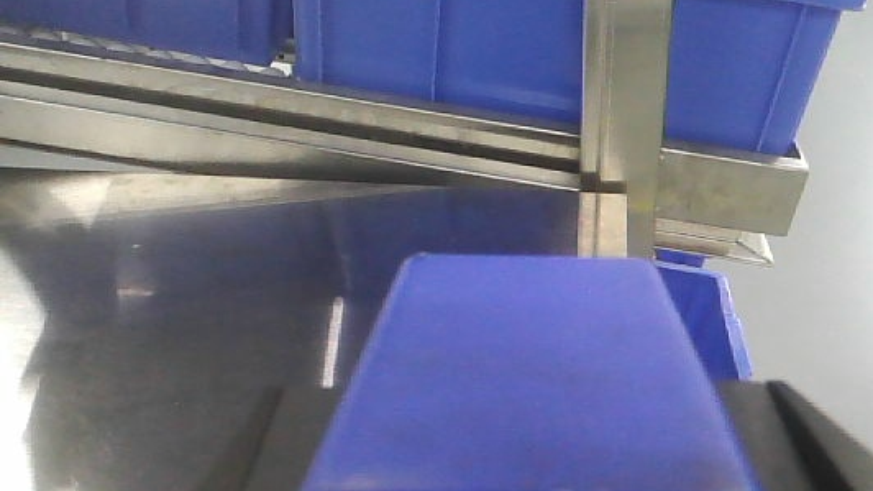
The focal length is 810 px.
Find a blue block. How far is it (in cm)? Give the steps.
Position in the image: (530, 473)
Edge pixels: (322, 447), (737, 447)
Size in the image = 737 - 322 = 415 px
Real size ≈ 3.9 cm
Depth = focal length * real size / size in the image = 810 * 3.9 / 415 = 7.6 cm
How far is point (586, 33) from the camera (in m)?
0.620
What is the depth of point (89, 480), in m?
0.400
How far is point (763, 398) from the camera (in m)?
0.105
